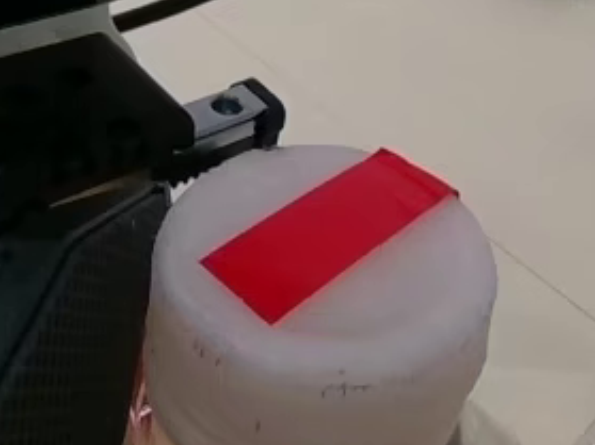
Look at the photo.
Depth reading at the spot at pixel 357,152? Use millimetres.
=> 123
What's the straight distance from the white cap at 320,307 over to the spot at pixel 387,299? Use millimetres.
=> 8
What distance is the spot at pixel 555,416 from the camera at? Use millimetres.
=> 320
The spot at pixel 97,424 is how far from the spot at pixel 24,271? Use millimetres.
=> 16
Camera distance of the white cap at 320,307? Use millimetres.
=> 95
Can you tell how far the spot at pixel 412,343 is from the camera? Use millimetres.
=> 94
